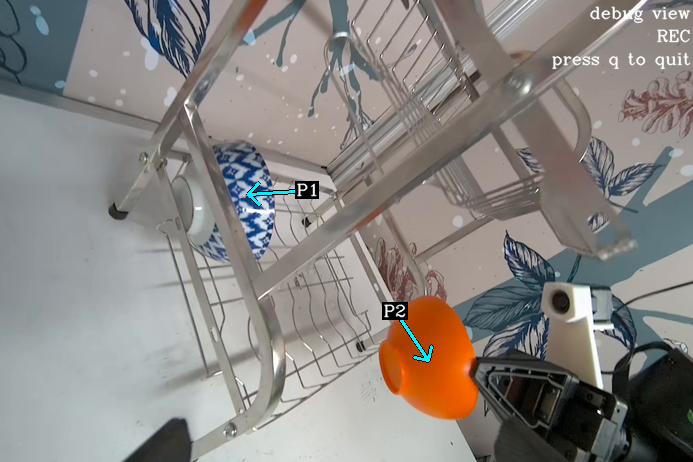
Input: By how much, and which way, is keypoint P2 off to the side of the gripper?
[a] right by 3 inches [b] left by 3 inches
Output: [a]
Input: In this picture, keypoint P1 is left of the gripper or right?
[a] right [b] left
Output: [b]
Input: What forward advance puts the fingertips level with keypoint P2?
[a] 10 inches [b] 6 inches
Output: [b]
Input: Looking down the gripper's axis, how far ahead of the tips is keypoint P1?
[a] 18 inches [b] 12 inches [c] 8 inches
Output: [c]
